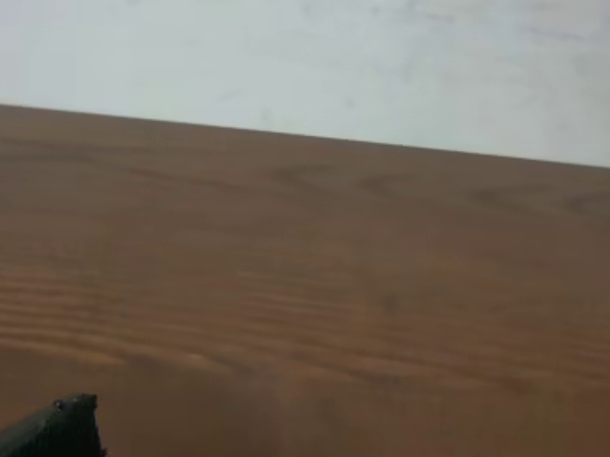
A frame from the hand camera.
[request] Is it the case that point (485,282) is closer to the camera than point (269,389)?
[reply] nope
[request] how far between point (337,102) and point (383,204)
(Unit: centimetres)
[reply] 15.5 cm
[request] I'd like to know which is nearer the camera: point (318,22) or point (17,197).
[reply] point (17,197)
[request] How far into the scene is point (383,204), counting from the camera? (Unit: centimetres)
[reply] 50.1 cm
